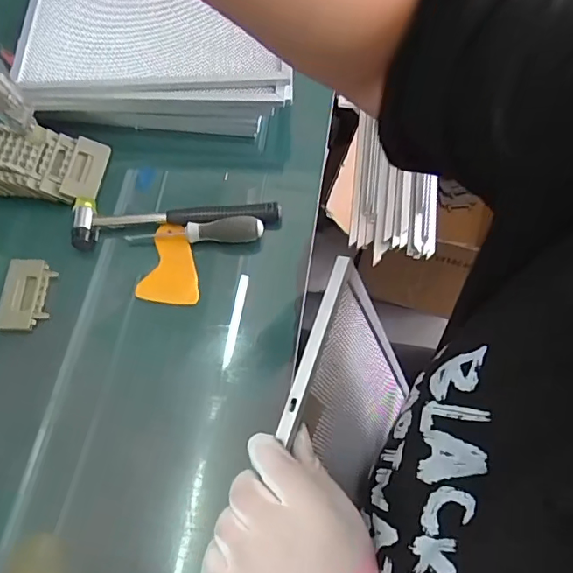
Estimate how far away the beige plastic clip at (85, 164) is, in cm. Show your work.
Edges: (94, 141), (73, 199)
Physical size ≈ 7.7 cm
Apparent size = √((94 - 73)² + (199 - 141)²) = 62 px
Focal length ≈ 490 px
Depth = focal length × physical size / apparent size = 490 × 7.7 / 62 = 60.9 cm
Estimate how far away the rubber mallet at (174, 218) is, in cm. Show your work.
Edges: (72, 224), (275, 227)
Physical size ≈ 24.0 cm
Apparent size = √((275 - 72)² + (227 - 224)²) = 203 px
Depth = focal length × physical size / apparent size = 490 × 24.0 / 203 = 57.9 cm
